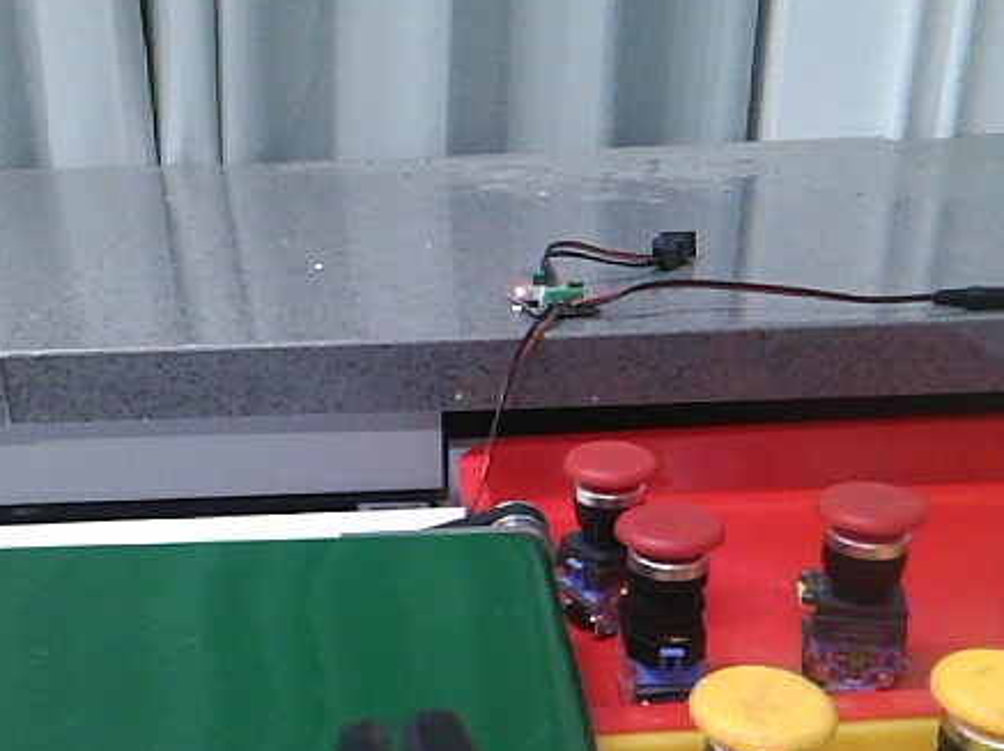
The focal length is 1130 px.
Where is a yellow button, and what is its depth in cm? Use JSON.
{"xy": [768, 713], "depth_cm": 30.5}
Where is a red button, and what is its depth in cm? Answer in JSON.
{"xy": [669, 533], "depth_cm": 39.9}
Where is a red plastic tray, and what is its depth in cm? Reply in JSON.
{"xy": [986, 471], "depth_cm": 59.8}
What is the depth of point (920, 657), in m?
0.459
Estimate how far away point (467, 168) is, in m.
1.038
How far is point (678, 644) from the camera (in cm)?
41.0
